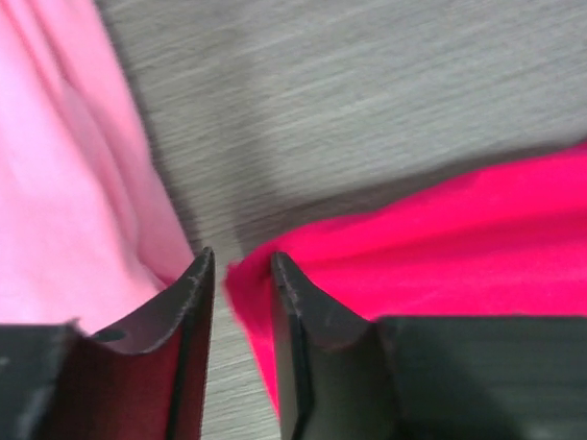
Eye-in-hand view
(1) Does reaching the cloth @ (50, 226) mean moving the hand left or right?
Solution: Pretty sure it's left.
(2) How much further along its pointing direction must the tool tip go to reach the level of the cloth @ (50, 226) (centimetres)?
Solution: 1.4 cm from the fingertips.
